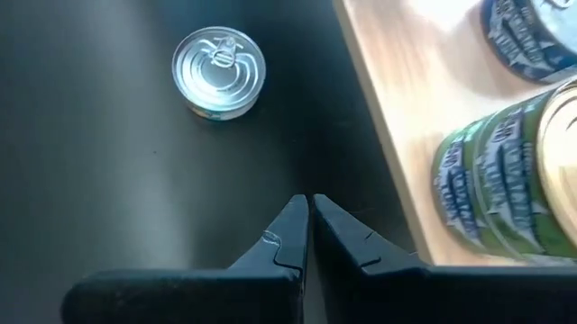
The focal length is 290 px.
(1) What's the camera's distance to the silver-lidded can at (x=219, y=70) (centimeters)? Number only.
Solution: 28.0
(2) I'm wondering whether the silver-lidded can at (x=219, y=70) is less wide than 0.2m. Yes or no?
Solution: Yes.
